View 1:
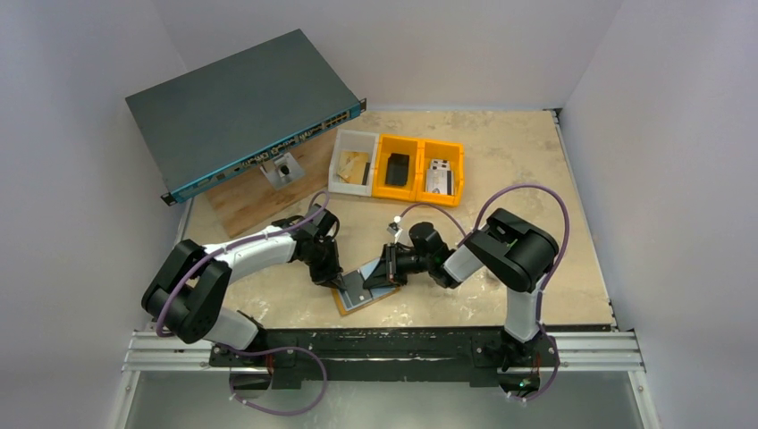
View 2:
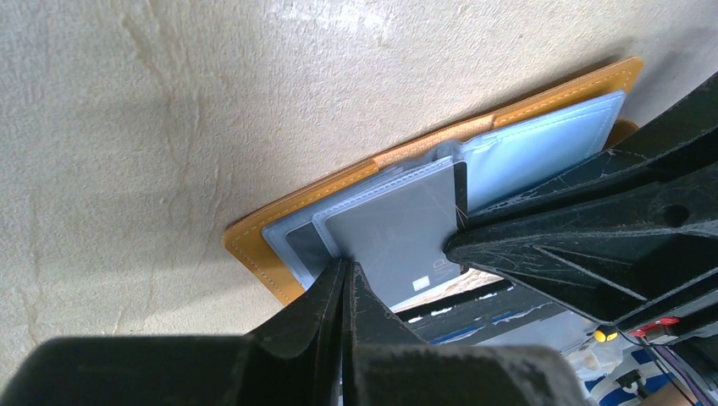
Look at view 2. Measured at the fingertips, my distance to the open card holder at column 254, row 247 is 0.038m.
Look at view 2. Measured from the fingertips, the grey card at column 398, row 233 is 0.025m away.
